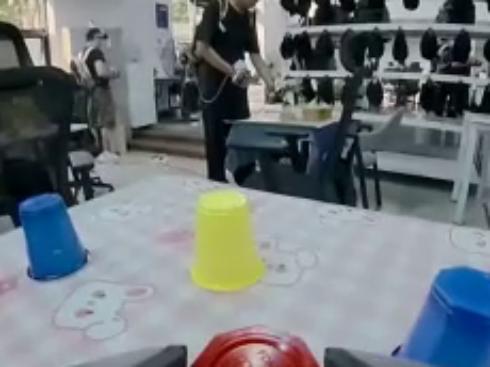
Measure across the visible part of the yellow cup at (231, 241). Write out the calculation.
Actual span ≈ 5.3 cm
Opposite edges: (197, 241), (254, 241)
Apparent span = 254 − 197 = 57 px
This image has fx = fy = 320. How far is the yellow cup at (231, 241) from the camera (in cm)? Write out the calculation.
Distance = focal length × actual span / apparent span = 320 × 5.3 / 57 = 29.8 cm
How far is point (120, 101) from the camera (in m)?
4.701
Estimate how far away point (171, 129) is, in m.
4.925
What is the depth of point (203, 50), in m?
2.158
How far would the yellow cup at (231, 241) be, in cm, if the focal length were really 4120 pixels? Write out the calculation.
Distance = focal length × actual span / apparent span = 4120 × 5.3 / 57 = 383.1 cm
